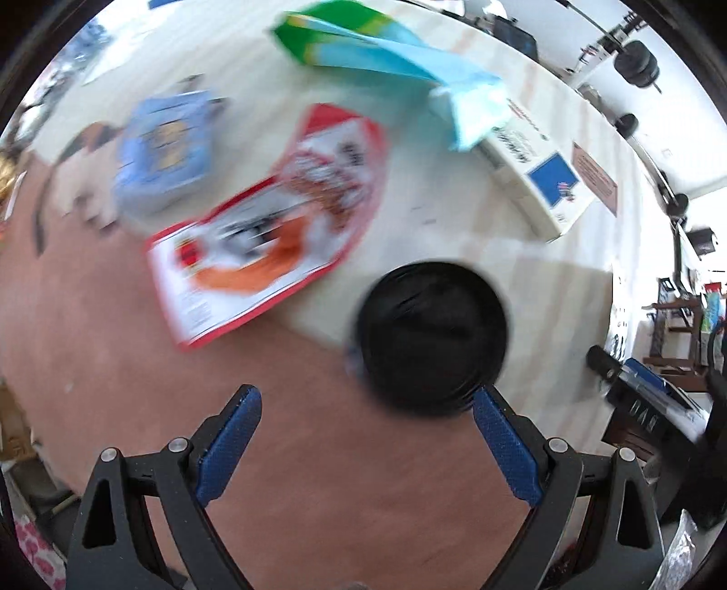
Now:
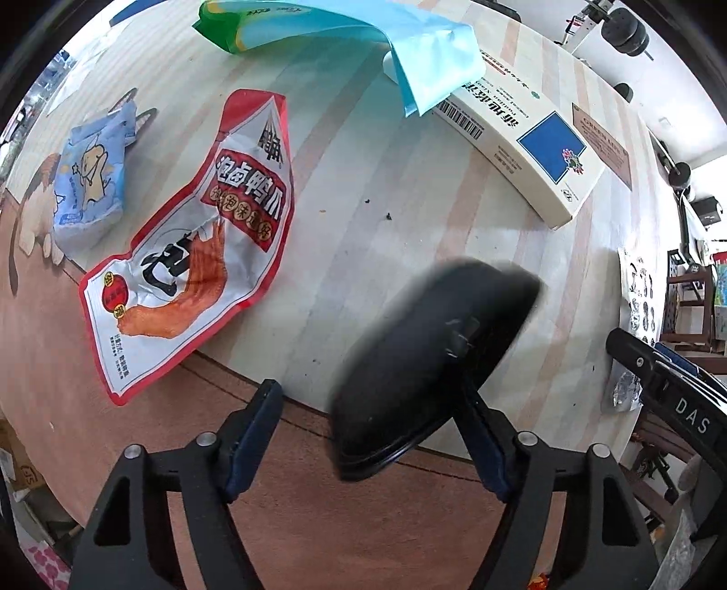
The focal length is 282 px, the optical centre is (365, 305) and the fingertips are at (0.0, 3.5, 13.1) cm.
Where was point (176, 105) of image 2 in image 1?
[247, 100]
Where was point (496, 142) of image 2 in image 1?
[509, 174]
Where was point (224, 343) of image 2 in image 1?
[288, 308]
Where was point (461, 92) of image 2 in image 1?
[486, 132]
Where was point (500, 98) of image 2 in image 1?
[516, 139]
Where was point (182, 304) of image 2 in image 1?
[263, 267]
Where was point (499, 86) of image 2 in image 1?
[517, 130]
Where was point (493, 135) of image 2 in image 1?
[507, 168]
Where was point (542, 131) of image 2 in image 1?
[546, 168]
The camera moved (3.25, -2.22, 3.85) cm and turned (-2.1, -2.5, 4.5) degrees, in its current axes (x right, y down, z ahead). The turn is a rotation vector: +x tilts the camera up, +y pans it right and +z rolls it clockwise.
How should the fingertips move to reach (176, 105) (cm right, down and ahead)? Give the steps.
Same point in image 1: (247, 100)
Lens distortion: too large to triangulate
Depth ≈ 12.5 cm
Right of the camera ≈ -13.3 cm
Down from the camera ≈ -14.1 cm
Offset = (right, down, depth) - fingertips = (-13.3, -14.1, 12.5) - (0.0, 3.5, 13.1) = (-13.3, -17.6, -0.6) cm
Between the fingers? no
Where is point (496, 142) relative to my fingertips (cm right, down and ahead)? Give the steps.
Same point in image 1: (509, 174)
Lens distortion: too large to triangulate
Depth ≈ 12.0 cm
Right of the camera ≈ 7.0 cm
Down from the camera ≈ -8.8 cm
Offset = (right, down, depth) - fingertips = (7.0, -8.8, 12.0) - (0.0, 3.5, 13.1) = (7.0, -12.3, -1.1) cm
Between the fingers? no
